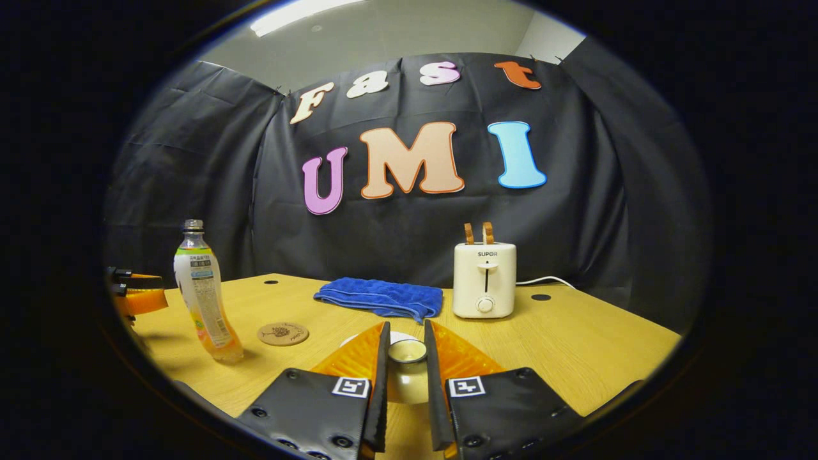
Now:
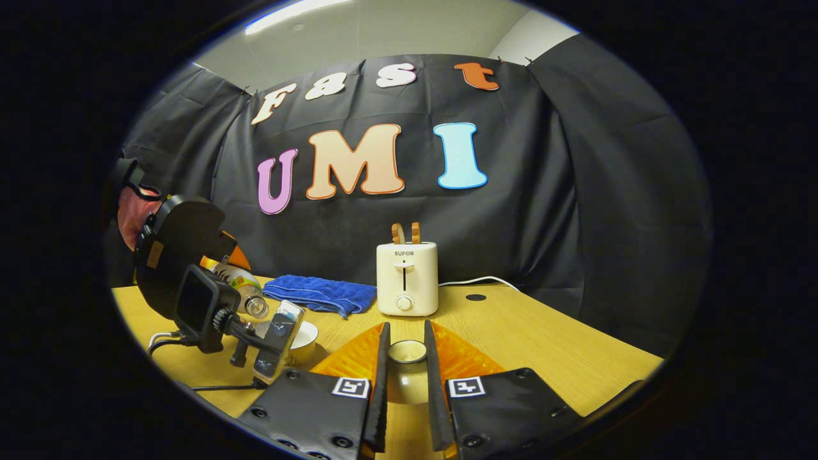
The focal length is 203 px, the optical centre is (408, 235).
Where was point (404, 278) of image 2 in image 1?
[487, 280]
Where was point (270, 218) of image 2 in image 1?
[318, 218]
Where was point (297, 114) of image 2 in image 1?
[341, 112]
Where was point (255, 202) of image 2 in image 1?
[302, 202]
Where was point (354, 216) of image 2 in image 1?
[412, 216]
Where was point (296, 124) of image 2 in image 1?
[342, 122]
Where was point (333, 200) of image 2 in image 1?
[390, 199]
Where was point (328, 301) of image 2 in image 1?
[399, 306]
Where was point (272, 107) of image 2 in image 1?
[311, 106]
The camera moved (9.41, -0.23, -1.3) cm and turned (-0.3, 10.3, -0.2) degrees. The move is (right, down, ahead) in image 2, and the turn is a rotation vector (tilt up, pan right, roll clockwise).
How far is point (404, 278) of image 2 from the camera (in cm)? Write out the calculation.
Same point in image 1: (487, 280)
Lens distortion: too large to triangulate
Estimated depth ≈ 40.7 cm
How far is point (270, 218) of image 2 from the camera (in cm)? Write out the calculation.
Same point in image 1: (318, 218)
Lens distortion: too large to triangulate
Estimated depth ≈ 81.8 cm
